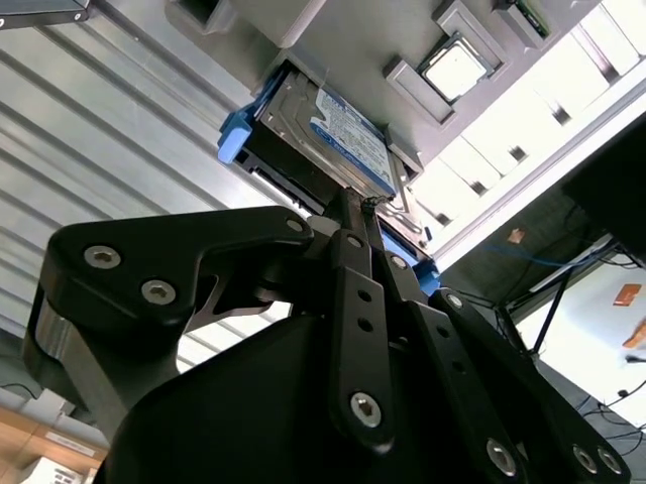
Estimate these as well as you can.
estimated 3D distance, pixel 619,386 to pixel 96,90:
1826mm
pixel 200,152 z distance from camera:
328mm
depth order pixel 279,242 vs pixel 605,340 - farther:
pixel 605,340
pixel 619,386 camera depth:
1448mm
